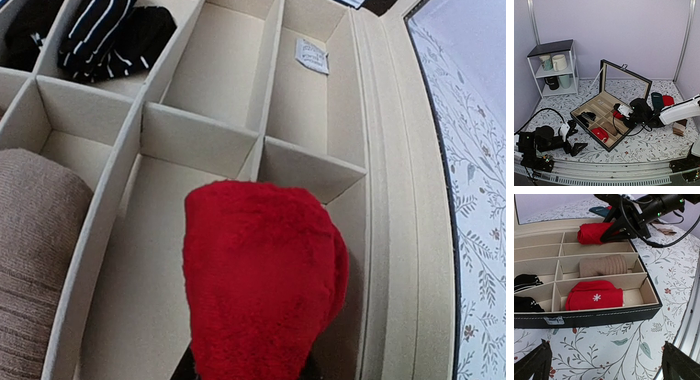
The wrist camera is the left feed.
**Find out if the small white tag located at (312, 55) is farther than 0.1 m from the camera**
yes

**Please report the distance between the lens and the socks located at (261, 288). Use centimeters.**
6.9 cm

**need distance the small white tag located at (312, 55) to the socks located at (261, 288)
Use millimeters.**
227 mm

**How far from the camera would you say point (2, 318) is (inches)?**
2.8 in

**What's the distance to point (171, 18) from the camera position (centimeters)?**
19.3 cm

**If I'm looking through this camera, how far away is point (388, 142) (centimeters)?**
15.9 cm

